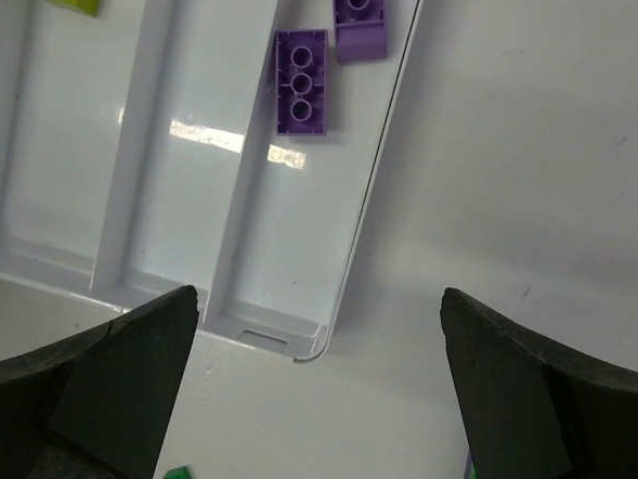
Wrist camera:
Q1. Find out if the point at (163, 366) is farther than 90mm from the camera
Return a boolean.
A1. True

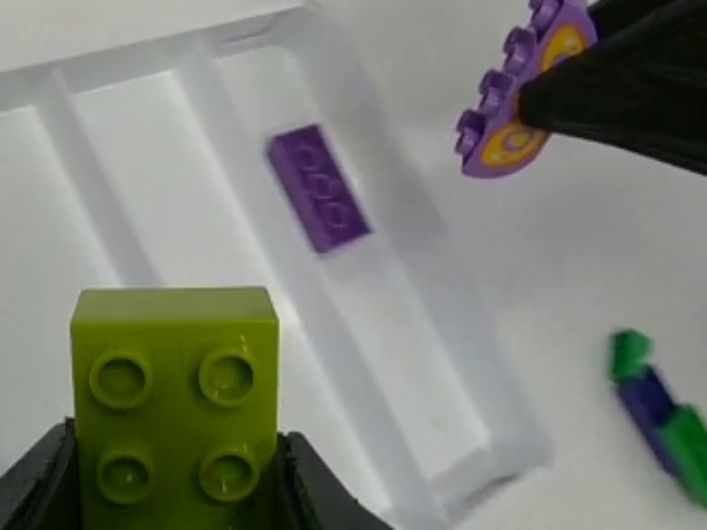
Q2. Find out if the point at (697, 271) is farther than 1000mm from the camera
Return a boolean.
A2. False

